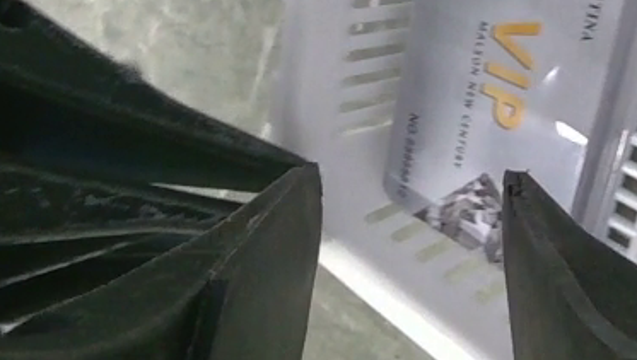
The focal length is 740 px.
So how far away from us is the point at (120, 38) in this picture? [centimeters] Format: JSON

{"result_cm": 34.8}

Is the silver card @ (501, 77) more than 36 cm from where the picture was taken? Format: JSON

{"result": false}

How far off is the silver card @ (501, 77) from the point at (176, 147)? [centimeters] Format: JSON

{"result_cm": 7.6}

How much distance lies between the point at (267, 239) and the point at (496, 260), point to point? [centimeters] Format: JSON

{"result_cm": 9.3}

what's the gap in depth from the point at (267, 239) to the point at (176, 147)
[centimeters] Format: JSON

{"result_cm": 6.4}

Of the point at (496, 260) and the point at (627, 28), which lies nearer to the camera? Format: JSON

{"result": "point at (627, 28)"}

